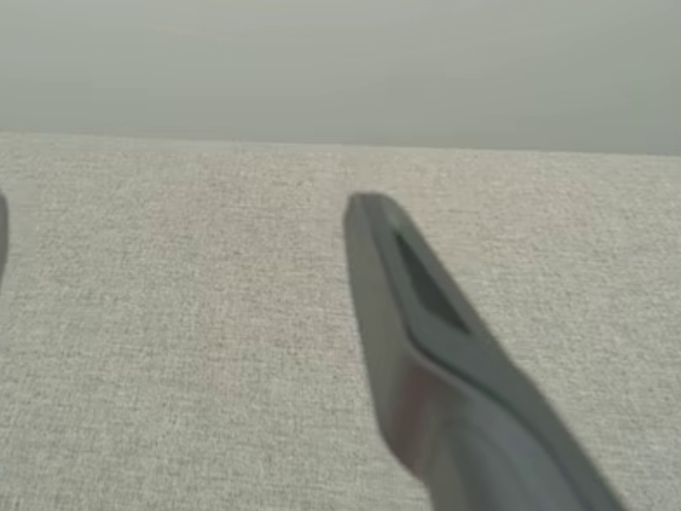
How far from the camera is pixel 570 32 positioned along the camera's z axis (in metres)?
0.671

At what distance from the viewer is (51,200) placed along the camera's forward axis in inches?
16.05

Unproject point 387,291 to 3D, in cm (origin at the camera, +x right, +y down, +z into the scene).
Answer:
(0.5, 0.4, 9.4)

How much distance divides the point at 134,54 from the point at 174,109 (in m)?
0.061

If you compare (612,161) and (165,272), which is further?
(612,161)

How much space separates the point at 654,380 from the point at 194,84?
0.456 metres

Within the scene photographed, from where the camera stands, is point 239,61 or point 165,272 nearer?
point 165,272

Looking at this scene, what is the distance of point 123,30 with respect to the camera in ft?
2.177

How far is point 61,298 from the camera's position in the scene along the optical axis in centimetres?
34.3

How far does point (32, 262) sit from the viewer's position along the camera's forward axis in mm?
361

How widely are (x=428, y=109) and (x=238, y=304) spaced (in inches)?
15.70

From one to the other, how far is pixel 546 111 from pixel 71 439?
20.57 inches

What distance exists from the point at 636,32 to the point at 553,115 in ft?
0.282

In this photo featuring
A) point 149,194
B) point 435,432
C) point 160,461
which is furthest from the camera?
point 149,194

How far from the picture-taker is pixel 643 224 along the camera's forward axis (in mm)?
438

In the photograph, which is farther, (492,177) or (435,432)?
(492,177)

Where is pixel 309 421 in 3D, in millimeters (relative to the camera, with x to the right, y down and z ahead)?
(-12, 57, 310)

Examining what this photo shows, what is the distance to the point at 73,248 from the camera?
0.372m

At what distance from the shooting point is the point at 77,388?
30.7 cm

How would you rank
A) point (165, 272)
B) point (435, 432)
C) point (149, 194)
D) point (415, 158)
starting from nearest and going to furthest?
point (435, 432)
point (165, 272)
point (149, 194)
point (415, 158)

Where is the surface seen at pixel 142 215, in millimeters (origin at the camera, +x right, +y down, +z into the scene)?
(-93, -18, 400)

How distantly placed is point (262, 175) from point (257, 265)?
87 millimetres

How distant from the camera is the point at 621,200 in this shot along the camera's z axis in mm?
457
